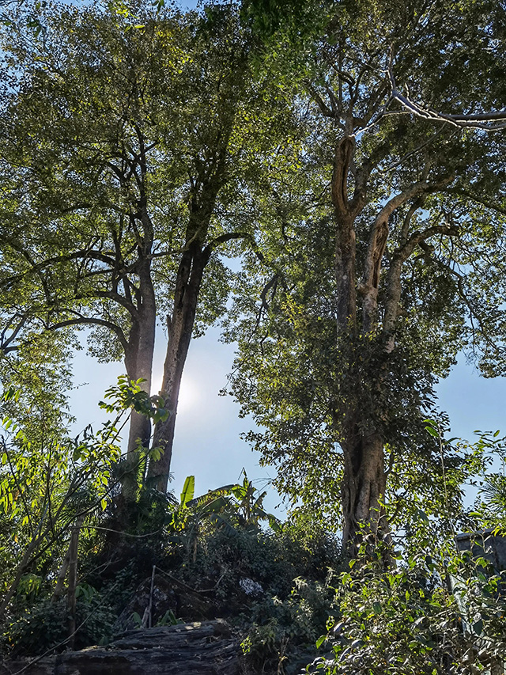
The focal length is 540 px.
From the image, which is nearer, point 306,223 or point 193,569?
point 193,569

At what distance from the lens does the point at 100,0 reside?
1169cm

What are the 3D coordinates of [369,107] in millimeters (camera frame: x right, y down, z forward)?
(2773, -5471, 12773)

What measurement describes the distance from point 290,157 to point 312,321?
5127 mm

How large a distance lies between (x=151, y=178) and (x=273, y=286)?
441 centimetres

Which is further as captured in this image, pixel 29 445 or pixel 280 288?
pixel 280 288

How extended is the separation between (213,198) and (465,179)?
5975 mm

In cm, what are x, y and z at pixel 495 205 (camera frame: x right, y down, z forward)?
(572, -311, 1267)

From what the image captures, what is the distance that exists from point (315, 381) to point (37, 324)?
9.44 meters

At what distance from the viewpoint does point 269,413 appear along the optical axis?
1096 centimetres

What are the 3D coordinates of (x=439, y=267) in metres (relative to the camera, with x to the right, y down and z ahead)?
(4.88, -1.82, 14.02)

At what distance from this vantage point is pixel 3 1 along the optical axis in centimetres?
582

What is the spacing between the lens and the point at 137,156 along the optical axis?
14.0 m

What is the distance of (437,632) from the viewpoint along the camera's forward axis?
2895 millimetres

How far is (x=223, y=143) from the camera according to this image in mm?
13234

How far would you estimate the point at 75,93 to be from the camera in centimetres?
1227

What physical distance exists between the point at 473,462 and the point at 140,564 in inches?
255

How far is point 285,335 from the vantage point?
11.1 meters

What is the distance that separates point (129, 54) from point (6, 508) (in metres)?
11.8

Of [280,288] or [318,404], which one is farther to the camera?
[280,288]

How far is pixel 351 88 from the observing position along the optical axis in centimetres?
1303

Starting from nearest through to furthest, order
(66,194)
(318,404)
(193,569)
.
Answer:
1. (193,569)
2. (318,404)
3. (66,194)

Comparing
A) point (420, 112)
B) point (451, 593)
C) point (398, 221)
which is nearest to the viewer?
point (451, 593)
